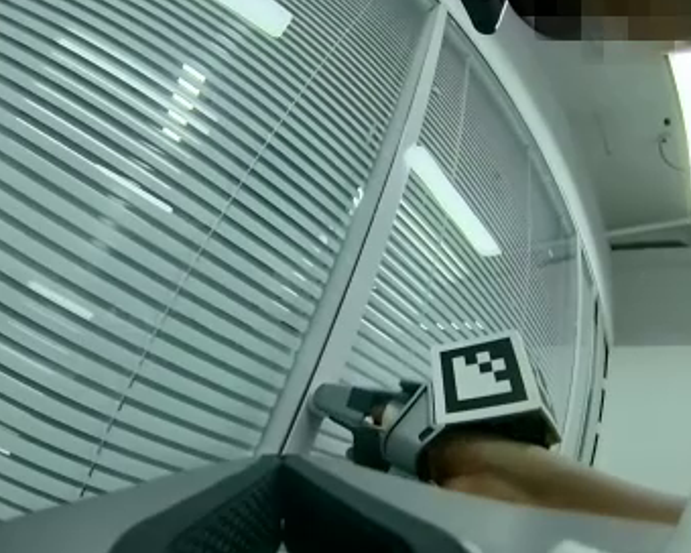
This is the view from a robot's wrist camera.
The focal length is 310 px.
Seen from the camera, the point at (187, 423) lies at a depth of 24 cm.
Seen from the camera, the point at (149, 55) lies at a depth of 27 cm.
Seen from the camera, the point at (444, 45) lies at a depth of 80 cm.
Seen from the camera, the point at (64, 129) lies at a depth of 20 cm.
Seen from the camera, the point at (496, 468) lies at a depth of 15 cm.
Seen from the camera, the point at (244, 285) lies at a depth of 31 cm.
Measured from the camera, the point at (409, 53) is 64 cm away.
